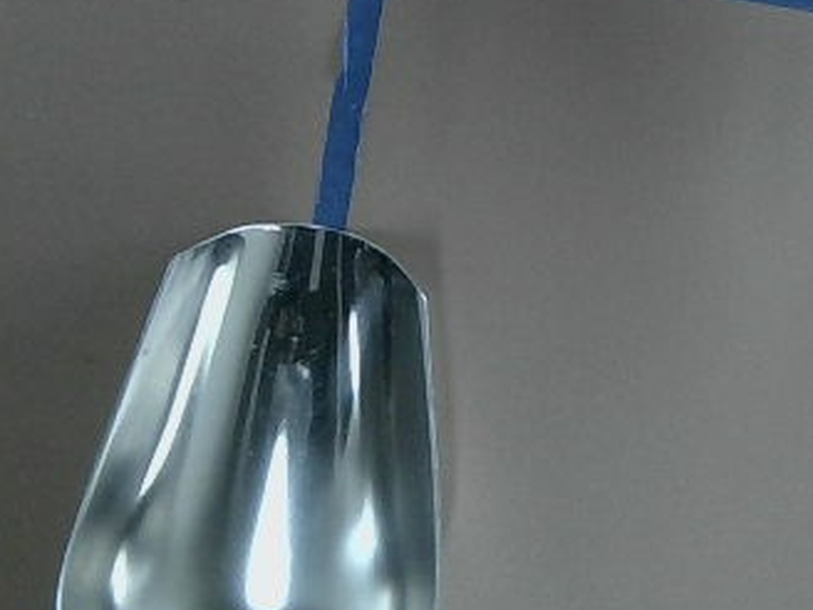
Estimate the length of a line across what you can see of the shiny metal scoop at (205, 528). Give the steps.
Real size ≈ 9.6 cm
Edges: (73, 528), (437, 528)
Size in the image = 437 - 73 = 364 px
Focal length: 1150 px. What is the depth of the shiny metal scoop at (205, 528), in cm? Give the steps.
Depth = focal length × real size / size in the image = 1150 × 9.6 / 364 = 30.3 cm
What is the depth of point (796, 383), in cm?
33.7
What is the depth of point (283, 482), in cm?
30.6
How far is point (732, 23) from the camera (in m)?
0.332
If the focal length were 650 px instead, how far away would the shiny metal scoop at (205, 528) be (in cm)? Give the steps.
Depth = focal length × real size / size in the image = 650 × 9.6 / 364 = 17.1 cm
